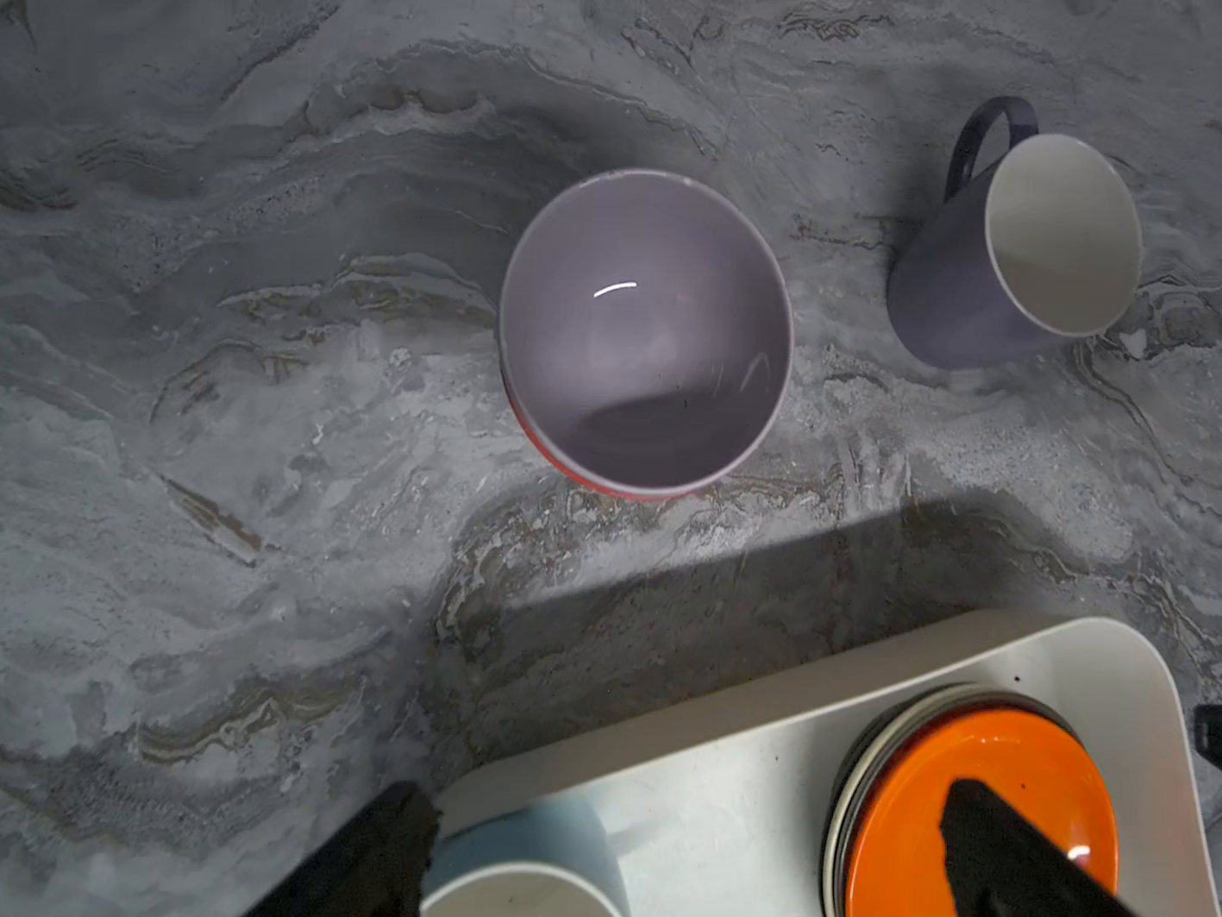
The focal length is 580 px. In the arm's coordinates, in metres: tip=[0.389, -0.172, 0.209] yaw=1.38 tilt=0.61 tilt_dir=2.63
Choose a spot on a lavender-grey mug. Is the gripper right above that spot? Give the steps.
Lavender-grey mug: at (978, 287)
Spot straight below the gripper: (597, 639)
Gap right in the image: about 0.166 m
Gap up in the image: about 0.152 m
Image right, in the arm's axes = (cos(yaw), sin(yaw)) = (cos(1.38), sin(1.38)) = (0.190, 0.982)
Image up, in the arm's axes = (-sin(yaw), cos(yaw)) = (-0.982, 0.190)
Move = gap right * image right + gap up * image up = 0.166 * (0.190, 0.982) + 0.152 * (-0.982, 0.190) = (-0.118, 0.192) m
Goal = tip + move = (0.389, -0.172) + (-0.118, 0.192) = (0.271, 0.020) m
Distance to move = sqrt((-0.118)^2 + 0.192^2) = 0.225 m
Lined up (within 0.02 m)? 0.225 >= 0.02, so no
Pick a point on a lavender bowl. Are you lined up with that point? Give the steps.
Lavender bowl: at (642, 330)
Spot straight below the gripper: (597, 639)
Gap right in the image: about 0.018 m
Gap up in the image: about 0.140 m
Image right, in the arm's axes = (cos(yaw), sin(yaw)) = (cos(1.38), sin(1.38)) = (0.190, 0.982)
Image up, in the arm's axes = (-sin(yaw), cos(yaw)) = (-0.982, 0.190)
Move = gap right * image right + gap up * image up = 0.018 * (0.190, 0.982) + 0.140 * (-0.982, 0.190) = (-0.134, 0.044) m
Goal = tip + move = (0.389, -0.172) + (-0.134, 0.044) = (0.255, -0.128) m
Distance to move = sqrt((-0.134)^2 + 0.044^2) = 0.141 m
Lined up (within 0.02 m)? 0.141 >= 0.02, so no
